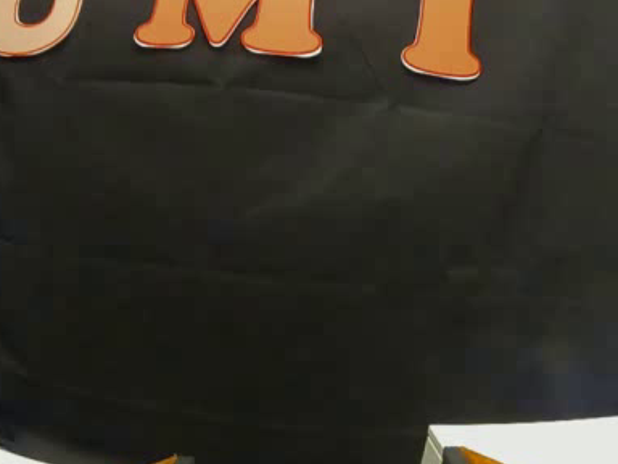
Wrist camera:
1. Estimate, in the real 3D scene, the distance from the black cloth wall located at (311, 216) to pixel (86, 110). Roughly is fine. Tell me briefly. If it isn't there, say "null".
Between the black cloth wall located at (311, 216) and pixel (86, 110), the distance is 572 millimeters.
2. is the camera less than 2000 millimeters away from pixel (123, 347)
yes
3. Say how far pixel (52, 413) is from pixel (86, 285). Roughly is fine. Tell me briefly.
Straight-line distance, pixel (52, 413) to pixel (86, 285): 471 millimeters.
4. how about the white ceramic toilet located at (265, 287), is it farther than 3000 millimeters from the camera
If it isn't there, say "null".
null
